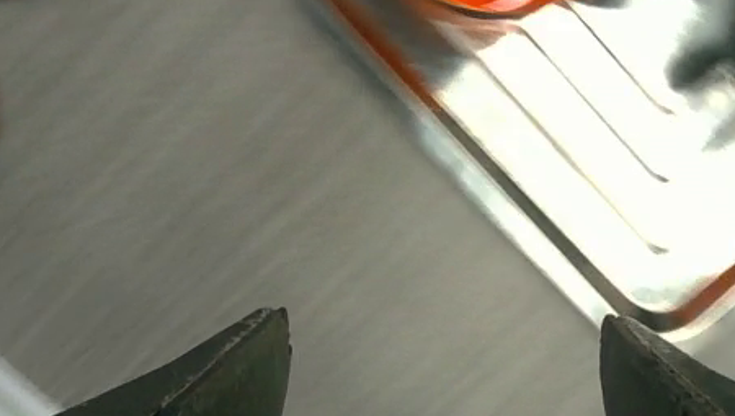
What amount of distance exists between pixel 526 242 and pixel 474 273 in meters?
0.029

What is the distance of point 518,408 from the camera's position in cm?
33.4

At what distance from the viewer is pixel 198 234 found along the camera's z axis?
33.6 centimetres

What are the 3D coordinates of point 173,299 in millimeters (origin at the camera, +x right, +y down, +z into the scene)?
(-89, 43, 342)

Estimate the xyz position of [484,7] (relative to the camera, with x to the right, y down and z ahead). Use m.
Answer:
(0.038, -0.064, 0.226)

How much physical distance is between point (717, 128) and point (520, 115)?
0.090 m

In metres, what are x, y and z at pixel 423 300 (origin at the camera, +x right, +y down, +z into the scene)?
(0.027, 0.044, 0.330)

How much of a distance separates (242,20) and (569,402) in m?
0.232

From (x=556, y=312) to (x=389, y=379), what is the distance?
0.283 feet

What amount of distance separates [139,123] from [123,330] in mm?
98

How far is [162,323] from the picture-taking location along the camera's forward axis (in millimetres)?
345

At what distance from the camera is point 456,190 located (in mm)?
320

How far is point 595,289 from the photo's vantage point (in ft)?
1.036

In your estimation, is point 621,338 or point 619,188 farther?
point 619,188

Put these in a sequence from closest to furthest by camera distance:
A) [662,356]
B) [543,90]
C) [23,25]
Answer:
1. [662,356]
2. [543,90]
3. [23,25]

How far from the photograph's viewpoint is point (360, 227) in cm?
32.8

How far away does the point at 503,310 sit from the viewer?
327 millimetres

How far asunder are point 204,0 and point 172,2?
0.047 ft

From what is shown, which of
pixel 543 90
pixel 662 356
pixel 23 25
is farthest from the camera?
pixel 23 25

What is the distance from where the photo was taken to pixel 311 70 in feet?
1.047

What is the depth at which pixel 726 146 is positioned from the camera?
0.997 ft

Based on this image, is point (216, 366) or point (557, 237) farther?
point (557, 237)

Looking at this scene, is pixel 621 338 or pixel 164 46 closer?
pixel 621 338
